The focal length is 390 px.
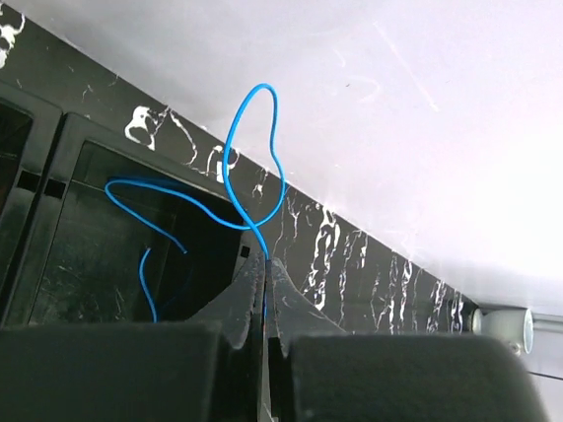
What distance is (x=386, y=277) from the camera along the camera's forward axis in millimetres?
533

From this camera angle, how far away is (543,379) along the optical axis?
2.609 ft

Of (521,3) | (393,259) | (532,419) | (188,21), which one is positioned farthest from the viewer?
(393,259)

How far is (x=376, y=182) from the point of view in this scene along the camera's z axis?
0.346m

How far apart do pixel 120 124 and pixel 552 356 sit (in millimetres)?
932

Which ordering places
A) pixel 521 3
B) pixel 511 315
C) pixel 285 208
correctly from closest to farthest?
pixel 521 3
pixel 285 208
pixel 511 315

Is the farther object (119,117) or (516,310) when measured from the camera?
(516,310)

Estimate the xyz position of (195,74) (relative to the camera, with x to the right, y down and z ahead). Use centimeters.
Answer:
(-5.5, -8.7, 24.4)

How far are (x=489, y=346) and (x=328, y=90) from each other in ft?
0.701

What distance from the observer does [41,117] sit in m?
0.154

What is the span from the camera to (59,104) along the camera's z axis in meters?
0.232

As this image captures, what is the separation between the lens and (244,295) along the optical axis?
0.098 meters

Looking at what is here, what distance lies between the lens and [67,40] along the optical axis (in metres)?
0.236

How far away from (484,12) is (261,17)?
9.7 centimetres

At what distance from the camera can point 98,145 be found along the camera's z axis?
0.172 m

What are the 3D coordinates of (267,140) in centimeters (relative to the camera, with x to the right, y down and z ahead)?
(-1.1, -5.7, 31.1)

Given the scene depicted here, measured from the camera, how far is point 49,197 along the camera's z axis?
0.154m

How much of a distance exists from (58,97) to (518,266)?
1.822 feet

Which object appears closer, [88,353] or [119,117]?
[88,353]

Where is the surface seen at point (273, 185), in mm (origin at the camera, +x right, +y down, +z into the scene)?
(-8, -24, 372)

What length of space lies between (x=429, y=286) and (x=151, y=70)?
1.835ft
